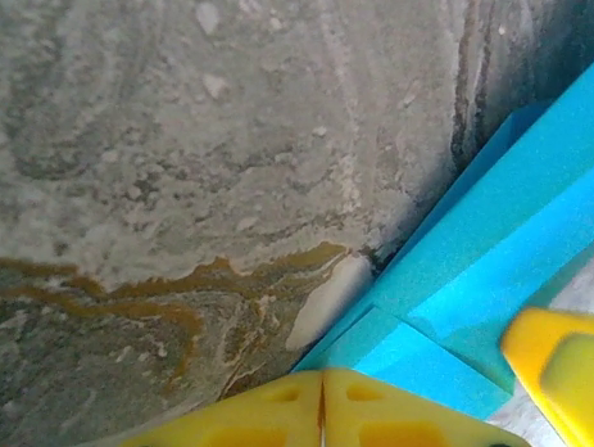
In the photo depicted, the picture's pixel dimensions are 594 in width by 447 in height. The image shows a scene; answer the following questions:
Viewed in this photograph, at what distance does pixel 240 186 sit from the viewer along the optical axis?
0.204 ft

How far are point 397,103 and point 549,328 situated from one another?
76mm

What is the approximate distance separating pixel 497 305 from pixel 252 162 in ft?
0.28

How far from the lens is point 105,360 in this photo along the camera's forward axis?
6.2 cm

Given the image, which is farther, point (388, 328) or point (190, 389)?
point (388, 328)

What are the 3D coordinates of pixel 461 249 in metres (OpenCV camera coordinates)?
(0.029, 0.005, 0.089)

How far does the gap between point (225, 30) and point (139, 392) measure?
0.05m

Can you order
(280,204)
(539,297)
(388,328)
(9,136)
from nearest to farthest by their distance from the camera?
(9,136) < (280,204) < (388,328) < (539,297)

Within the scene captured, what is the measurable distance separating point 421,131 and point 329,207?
0.02 meters

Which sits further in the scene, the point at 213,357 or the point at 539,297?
the point at 539,297

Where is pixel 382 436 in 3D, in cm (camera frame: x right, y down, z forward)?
(1.2, 3.0, 7.1)

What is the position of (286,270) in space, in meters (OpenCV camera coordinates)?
(-0.001, 0.007, 0.075)

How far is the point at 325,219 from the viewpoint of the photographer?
75 mm

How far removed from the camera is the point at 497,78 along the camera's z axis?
3.40 inches

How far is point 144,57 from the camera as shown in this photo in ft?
0.16

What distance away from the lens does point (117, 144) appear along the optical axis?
0.164 ft

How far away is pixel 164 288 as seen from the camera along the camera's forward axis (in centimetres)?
6.2

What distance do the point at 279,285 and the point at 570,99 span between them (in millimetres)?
58

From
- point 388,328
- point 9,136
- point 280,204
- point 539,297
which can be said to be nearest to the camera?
point 9,136

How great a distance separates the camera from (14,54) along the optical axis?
0.135ft

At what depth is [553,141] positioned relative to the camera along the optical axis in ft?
0.27

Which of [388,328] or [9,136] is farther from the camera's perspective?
[388,328]
